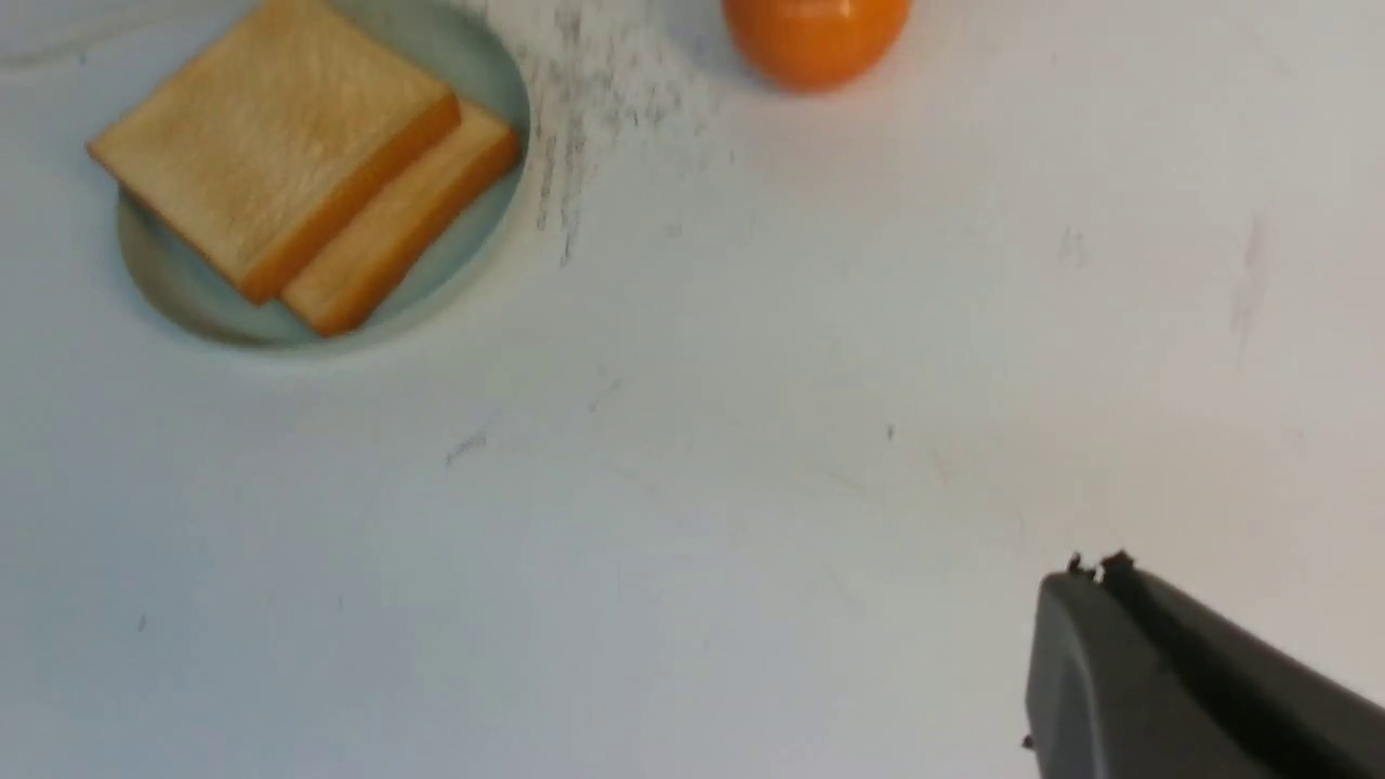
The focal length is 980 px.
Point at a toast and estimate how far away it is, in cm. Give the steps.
Position in the image: (290, 120)
Opposite edges: (172, 228), (372, 40)
Size in pixels = √((372 - 172)² + (228 - 40)²) = 274 px
Real size ≈ 11.3 cm
Distance from the camera = focal length · real size / size in pixels = 980 · 11.3 / 274 = 40.4 cm
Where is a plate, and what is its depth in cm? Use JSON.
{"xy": [478, 57], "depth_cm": 47.3}
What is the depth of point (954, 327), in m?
0.392
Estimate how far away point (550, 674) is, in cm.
35.1
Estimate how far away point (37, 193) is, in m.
0.478
